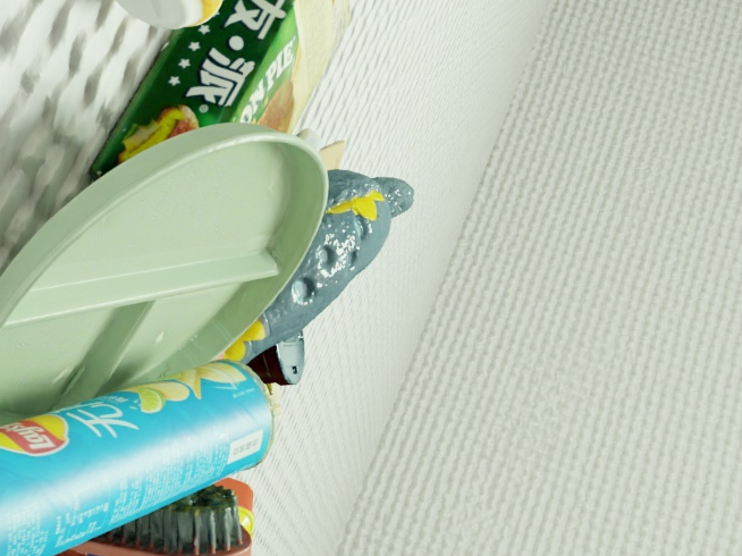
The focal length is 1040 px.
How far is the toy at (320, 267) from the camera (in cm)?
82.5
